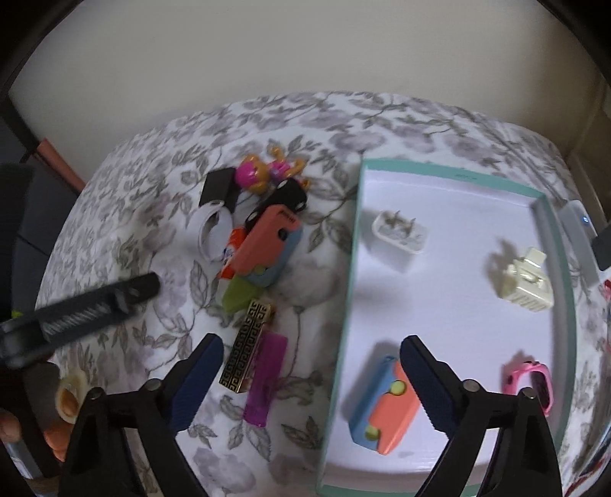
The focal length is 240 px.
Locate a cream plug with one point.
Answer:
(527,283)

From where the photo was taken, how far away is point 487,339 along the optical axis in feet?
0.499

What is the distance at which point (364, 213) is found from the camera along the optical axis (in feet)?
0.728

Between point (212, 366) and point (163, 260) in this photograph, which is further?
point (163, 260)

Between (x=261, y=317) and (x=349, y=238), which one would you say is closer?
(x=261, y=317)

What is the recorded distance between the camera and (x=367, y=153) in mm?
257

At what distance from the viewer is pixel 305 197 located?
0.236 meters

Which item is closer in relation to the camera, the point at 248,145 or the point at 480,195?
the point at 480,195

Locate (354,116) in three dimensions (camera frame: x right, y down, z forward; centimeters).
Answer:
(6.7, -22.7, 29.3)

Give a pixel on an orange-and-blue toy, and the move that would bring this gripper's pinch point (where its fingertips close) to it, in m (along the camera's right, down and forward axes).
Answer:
(381, 413), offset (0.048, 0.062, 0.004)

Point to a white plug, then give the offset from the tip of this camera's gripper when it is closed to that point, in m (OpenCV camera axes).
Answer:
(398,230), offset (0.064, -0.065, 0.033)

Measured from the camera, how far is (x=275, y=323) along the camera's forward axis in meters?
0.199

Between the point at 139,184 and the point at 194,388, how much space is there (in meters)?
0.459

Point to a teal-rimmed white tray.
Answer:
[355,267]

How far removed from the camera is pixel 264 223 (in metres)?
0.197

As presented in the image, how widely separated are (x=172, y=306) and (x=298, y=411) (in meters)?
0.172

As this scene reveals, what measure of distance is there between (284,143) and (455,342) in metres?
0.311

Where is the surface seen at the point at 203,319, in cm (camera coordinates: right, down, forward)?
(-10.6, 5.0, 21.3)

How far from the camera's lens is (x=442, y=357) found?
157 millimetres

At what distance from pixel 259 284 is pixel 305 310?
46mm

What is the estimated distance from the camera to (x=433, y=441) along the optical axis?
131 millimetres

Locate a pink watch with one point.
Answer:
[535,377]
